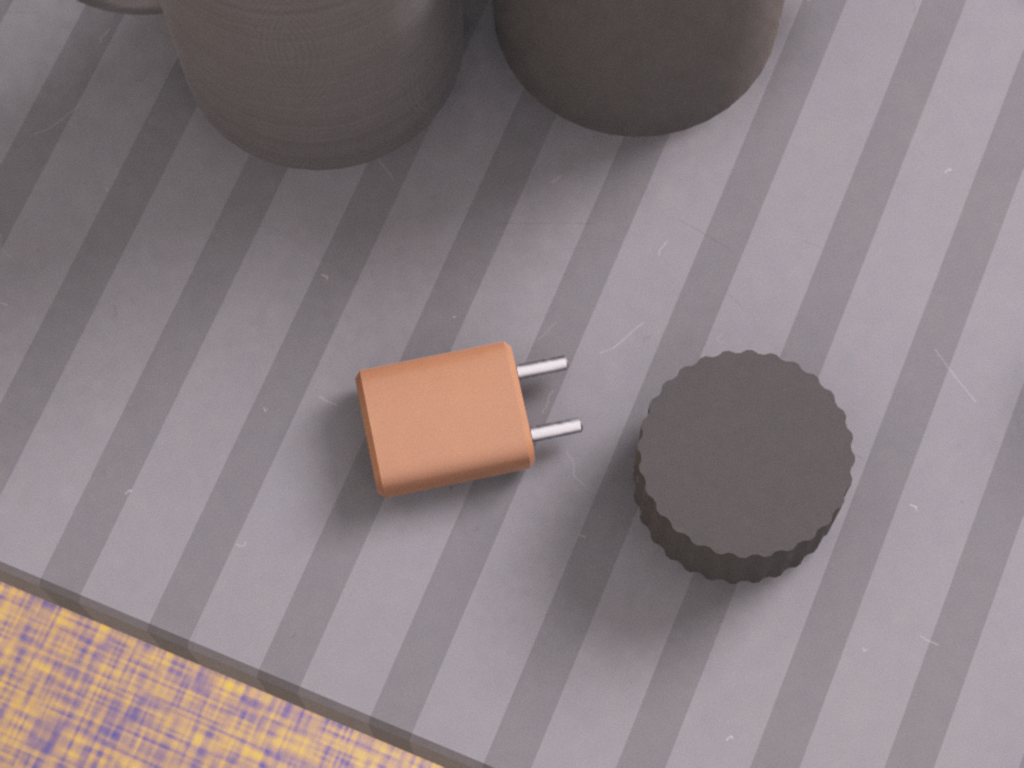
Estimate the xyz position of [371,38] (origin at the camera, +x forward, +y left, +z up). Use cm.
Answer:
(57.9, 3.7, 9.2)

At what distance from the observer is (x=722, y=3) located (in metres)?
0.581

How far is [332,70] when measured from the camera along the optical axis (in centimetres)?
58.8

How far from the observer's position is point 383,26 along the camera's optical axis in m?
0.578

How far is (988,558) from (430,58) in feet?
0.693

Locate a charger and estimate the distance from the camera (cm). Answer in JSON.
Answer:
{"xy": [452, 418], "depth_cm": 60.8}

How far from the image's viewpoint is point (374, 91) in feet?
1.997

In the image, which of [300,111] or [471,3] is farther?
[471,3]

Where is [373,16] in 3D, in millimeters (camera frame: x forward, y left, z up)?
(569, 36, 96)

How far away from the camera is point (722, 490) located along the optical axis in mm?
585

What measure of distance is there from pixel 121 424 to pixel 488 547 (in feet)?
0.366

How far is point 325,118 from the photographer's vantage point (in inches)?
24.22

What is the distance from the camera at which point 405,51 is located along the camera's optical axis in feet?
1.966

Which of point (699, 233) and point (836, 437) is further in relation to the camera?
point (699, 233)

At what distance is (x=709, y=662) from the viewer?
60.2 centimetres

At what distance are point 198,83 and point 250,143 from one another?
25 mm

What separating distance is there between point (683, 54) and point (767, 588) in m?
0.150
